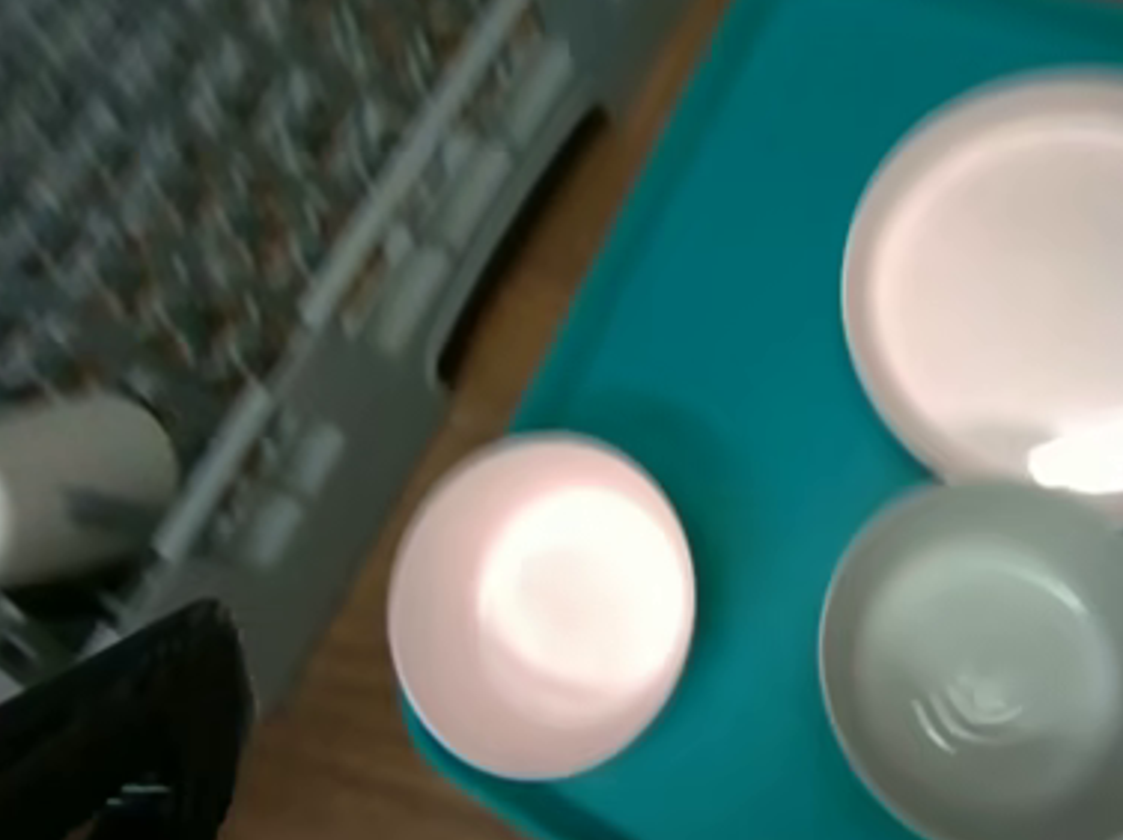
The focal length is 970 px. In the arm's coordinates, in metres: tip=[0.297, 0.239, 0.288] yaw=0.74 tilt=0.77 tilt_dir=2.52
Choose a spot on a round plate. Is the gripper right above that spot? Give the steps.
Round plate: pixel (1100, 311)
Where the gripper would land: (852, 634)
Error right in the image ≈ 0.103 m
Error up in the image ≈ 0.124 m
Image right, in the arm's axes = (cos(yaw), sin(yaw)) = (cos(0.74), sin(0.74)) = (0.738, 0.674)
Image up, in the arm's axes = (-sin(yaw), cos(yaw)) = (-0.674, 0.738)
Move = error right × image right + error up × image up = 0.103 × (0.738, 0.674) + 0.124 × (-0.674, 0.738) = (-0.008, 0.161) m
Goal = tip + move = (0.297, 0.239) + (-0.008, 0.161) = (0.289, 0.400) m
Distance to move = √((-0.008)² + 0.161²) = 0.161 m
Lined up (within 0.02 m)? 0.161 ≥ 0.02, so no
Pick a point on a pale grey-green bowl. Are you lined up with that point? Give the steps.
Pale grey-green bowl: pixel (999, 632)
Where the gripper would land: (852, 634)
Error right in the image ≈ 0.053 m
Error up in the image ≈ 0.000 m
Image right, in the arm's axes = (cos(yaw), sin(yaw)) = (cos(0.74), sin(0.74)) = (0.738, 0.674)
Image up, in the arm's axes = (-sin(yaw), cos(yaw)) = (-0.674, 0.738)
Move = error right × image right + error up × image up = 0.053 × (0.738, 0.674) + 0.000 × (-0.674, 0.738) = (0.039, 0.036) m
Goal = tip + move = (0.297, 0.239) + (0.039, 0.036) = (0.336, 0.275) m
Distance to move = √(0.039² + 0.036²) = 0.053 m
Lined up (within 0.02 m)? 0.053 ≥ 0.02, so no
